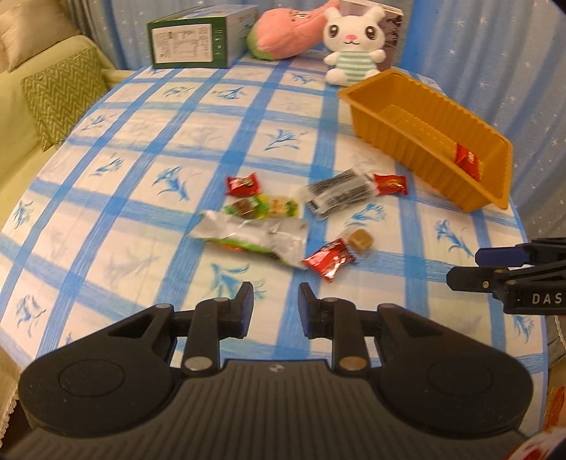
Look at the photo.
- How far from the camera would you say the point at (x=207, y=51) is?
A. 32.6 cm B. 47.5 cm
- B.
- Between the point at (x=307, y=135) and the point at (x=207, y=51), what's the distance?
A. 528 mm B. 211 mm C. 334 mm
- C.
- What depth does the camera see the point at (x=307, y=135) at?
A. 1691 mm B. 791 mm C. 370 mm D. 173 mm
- C.
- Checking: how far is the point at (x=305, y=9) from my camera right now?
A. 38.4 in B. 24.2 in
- B.
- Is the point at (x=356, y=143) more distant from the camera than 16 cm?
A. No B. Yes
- B.
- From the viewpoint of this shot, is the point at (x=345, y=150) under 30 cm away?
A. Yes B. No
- B.
